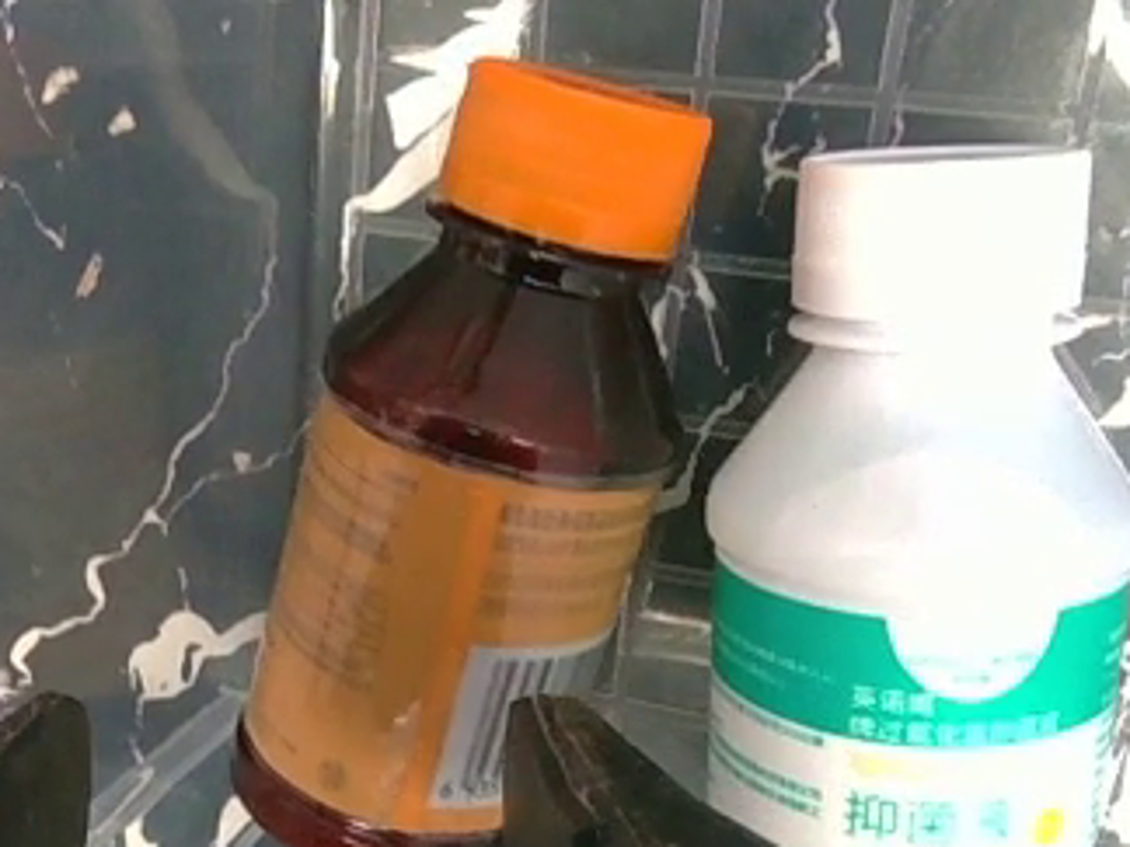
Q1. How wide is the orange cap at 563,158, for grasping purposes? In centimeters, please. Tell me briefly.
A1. Width-wise, the orange cap at 563,158 comes in at 1.7 centimeters.

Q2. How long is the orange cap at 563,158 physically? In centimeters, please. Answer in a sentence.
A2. At full length, the orange cap at 563,158 measures close to 2.7 centimeters.

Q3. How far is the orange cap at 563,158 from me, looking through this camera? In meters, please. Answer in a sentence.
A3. From the lens, the orange cap at 563,158 is about 0.145 meters away.

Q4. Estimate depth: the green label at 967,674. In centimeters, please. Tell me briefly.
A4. The green label at 967,674 sits 14.1 centimeters from the camera.

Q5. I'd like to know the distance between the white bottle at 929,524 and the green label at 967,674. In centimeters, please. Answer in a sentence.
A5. In the real scene, the white bottle at 929,524 and the green label at 967,674 are separated by 1.6 centimeters, point to point.

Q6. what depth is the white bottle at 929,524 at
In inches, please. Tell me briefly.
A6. The depth of the white bottle at 929,524 is 5.6 inches.

